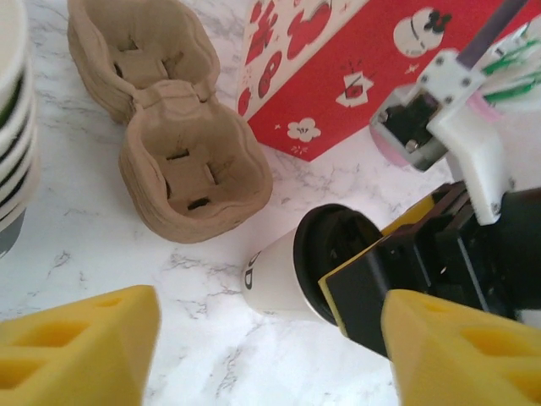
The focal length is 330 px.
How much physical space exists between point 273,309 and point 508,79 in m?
0.37

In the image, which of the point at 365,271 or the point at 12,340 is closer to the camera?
the point at 12,340

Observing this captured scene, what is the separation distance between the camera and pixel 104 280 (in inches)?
10.05

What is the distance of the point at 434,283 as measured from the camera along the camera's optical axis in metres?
0.14

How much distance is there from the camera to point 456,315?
0.07 meters

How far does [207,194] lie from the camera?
11.33 inches

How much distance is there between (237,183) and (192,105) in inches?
2.94

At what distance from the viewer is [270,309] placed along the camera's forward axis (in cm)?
27.7

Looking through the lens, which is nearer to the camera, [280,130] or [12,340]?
[12,340]

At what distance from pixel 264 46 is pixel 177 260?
0.25 m

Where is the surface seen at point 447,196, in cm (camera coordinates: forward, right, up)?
(17.9, 9.7, 0.3)

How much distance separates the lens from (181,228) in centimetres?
22.6

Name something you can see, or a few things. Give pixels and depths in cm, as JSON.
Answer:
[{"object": "small cream paper cup", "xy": [275, 282], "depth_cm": 25.1}, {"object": "brown cardboard cup carrier", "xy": [186, 161], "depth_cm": 28.8}]

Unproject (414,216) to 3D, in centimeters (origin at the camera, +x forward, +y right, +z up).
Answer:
(22.9, 10.1, -1.1)

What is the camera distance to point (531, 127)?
58.5 centimetres

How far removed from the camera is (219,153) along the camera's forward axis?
0.959 ft

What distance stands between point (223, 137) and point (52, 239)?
15.4 cm

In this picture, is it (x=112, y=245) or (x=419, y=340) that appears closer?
(x=419, y=340)
